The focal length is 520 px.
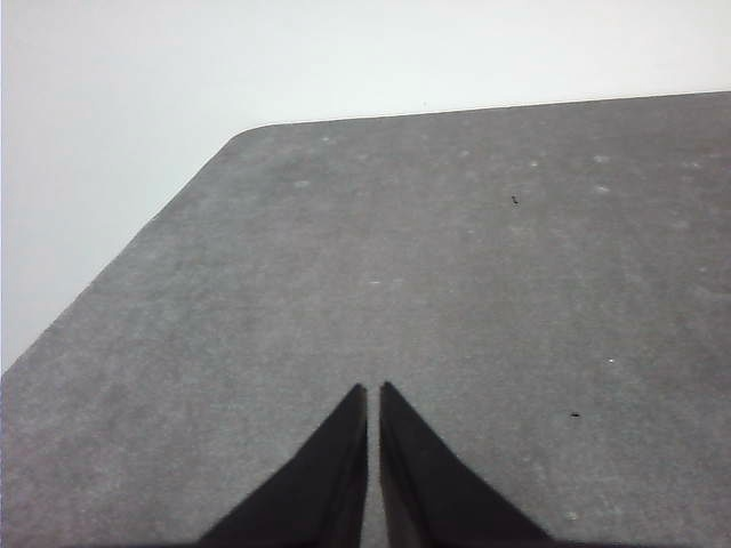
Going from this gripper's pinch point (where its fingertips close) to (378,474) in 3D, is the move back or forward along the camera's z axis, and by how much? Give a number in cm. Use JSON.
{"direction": "forward", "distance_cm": 11.6}

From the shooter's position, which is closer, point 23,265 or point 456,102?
point 456,102

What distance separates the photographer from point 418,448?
0.297ft

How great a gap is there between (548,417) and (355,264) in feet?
0.609

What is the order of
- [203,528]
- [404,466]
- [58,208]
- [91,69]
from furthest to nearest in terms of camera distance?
1. [58,208]
2. [91,69]
3. [203,528]
4. [404,466]

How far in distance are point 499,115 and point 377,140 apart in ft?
0.526

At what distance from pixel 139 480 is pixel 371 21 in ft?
1.870

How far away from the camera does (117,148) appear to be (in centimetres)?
75.4

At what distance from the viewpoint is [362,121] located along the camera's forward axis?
695 millimetres

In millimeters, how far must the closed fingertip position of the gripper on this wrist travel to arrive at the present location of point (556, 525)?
135

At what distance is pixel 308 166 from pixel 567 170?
270 mm

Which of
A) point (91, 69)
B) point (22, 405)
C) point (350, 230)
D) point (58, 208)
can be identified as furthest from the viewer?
point (58, 208)

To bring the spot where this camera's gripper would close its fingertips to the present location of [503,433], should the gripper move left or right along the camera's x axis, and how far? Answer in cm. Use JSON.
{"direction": "right", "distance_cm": 6.1}

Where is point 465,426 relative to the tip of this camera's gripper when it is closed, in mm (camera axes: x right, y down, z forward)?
(44, 45, 133)

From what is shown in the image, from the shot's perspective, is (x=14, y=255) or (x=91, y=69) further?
(x=14, y=255)

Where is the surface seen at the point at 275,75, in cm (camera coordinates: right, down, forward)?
(-12.8, -26.0, 67.9)

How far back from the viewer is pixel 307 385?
291mm

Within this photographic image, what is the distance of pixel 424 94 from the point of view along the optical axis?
67.1cm

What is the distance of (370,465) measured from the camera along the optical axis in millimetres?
244

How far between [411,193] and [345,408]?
39.5 centimetres

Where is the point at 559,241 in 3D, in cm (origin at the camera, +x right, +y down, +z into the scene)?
(13.9, -2.5, 39.1)

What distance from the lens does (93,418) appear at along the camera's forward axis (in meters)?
0.289

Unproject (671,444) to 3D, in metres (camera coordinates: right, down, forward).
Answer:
(0.135, 0.078, 0.238)

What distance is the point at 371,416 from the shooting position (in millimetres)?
267

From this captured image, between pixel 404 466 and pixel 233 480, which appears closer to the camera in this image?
pixel 404 466

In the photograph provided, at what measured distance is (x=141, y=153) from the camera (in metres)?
0.755
